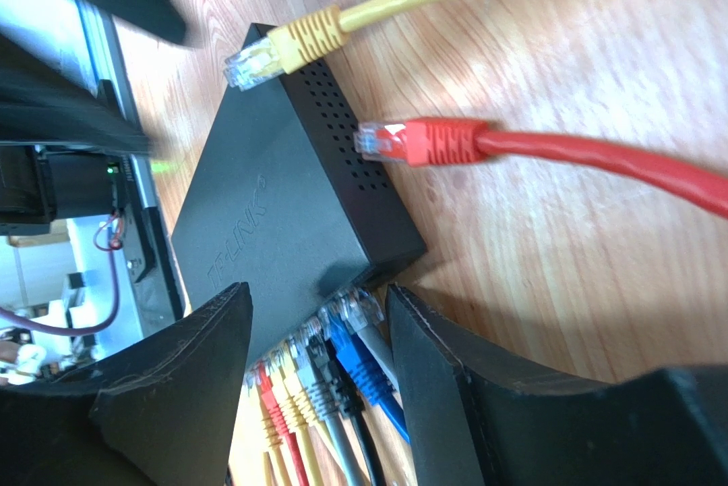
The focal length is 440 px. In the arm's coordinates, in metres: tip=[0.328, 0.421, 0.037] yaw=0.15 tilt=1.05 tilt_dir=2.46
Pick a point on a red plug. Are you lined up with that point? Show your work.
Red plug: pixel (426, 142)
Spot straight below the gripper: (323, 291)
Offset right in the picture ≈ 0.035 m
Offset up in the picture ≈ 0.048 m
Picture right, in the arm's axes = (cos(yaw), sin(yaw)) = (cos(0.15), sin(0.15)) = (0.989, 0.149)
Picture up, in the arm's axes = (-sin(yaw), cos(yaw)) = (-0.149, 0.989)
Move = offset right · picture right + offset up · picture up = 0.035 · (0.989, 0.149) + 0.048 · (-0.149, 0.989) = (0.027, 0.053) m
Goal = tip + move = (0.328, 0.421) + (0.027, 0.053) = (0.355, 0.474) m
Length of the move = √(0.027² + 0.053²) = 0.059 m
Lined up (within 0.02 m)? 0.059 ≥ 0.02, so no
